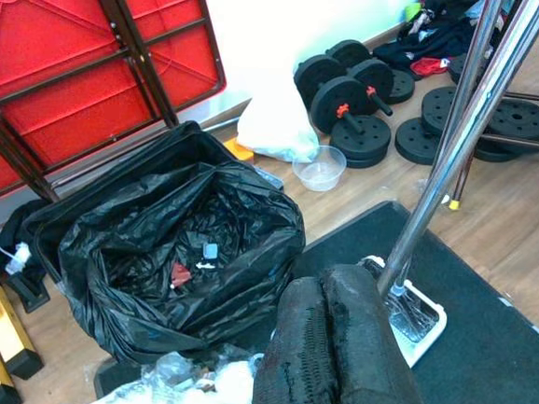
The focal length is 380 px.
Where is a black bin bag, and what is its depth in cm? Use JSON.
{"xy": [152, 221], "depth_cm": 84.1}
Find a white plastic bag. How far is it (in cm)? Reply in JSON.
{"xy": [274, 126], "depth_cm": 112.6}
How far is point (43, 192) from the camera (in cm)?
94.8
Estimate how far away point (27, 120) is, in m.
0.88
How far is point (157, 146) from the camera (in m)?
0.85
